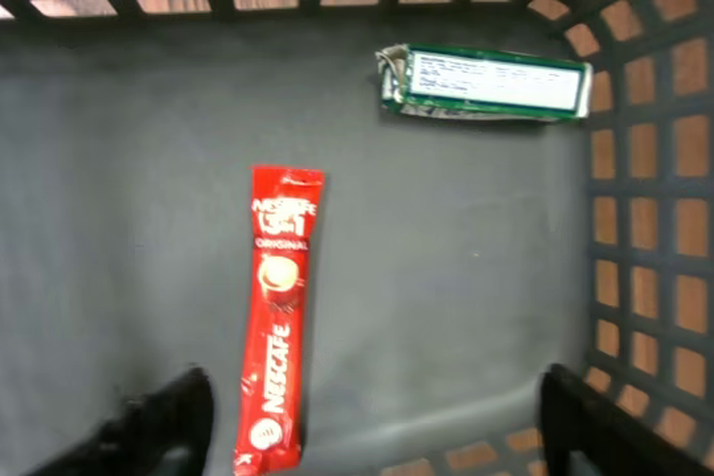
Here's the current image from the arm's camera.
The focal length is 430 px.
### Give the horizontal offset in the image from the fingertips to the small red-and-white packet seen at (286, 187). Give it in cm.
Looks like 4.5 cm left.

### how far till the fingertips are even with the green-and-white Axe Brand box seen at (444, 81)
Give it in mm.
The green-and-white Axe Brand box seen at (444, 81): 134 mm.

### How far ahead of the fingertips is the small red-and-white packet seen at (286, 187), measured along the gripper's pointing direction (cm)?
Close to 12.9 cm.

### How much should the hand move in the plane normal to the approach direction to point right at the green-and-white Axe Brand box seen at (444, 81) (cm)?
To line the gripper up with the green-and-white Axe Brand box seen at (444, 81) in its own frame, it should move 3.0 cm right and 5.1 cm up.

